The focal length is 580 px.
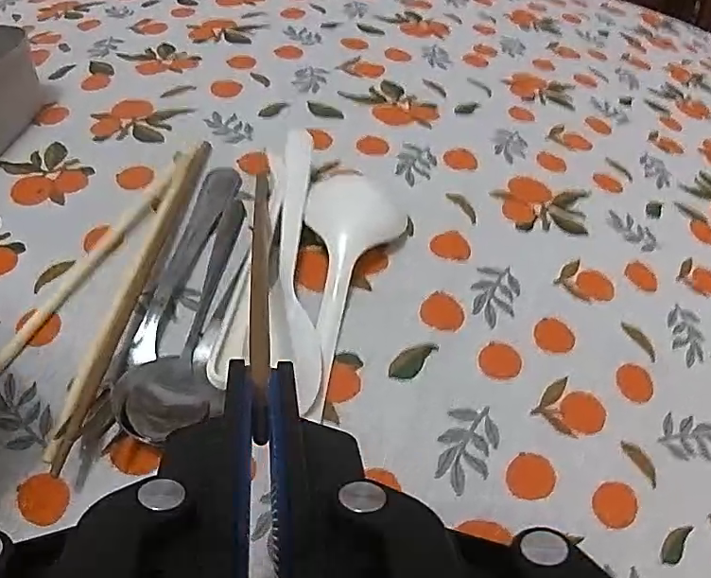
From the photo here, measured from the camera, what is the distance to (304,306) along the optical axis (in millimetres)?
253

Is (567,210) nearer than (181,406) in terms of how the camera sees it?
No

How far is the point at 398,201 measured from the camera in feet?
0.995

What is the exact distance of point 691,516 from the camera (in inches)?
7.98

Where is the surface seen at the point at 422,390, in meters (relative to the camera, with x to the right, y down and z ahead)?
(0.027, 0.041, 0.232)

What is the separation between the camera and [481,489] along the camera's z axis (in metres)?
0.206

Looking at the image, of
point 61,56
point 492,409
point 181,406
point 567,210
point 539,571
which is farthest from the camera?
point 61,56

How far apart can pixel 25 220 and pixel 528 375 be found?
0.256 meters

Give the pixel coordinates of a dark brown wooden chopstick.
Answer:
(261,262)

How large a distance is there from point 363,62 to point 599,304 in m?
0.242

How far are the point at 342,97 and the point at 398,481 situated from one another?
0.824ft

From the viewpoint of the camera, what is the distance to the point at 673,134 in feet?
1.288

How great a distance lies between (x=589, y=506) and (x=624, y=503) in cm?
1.7

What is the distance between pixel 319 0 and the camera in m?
0.472

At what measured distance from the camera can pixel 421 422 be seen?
222 millimetres

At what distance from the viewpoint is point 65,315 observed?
0.232 metres

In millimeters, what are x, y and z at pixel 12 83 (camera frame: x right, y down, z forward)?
(-202, -122, 288)

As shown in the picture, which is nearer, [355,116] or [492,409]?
[492,409]
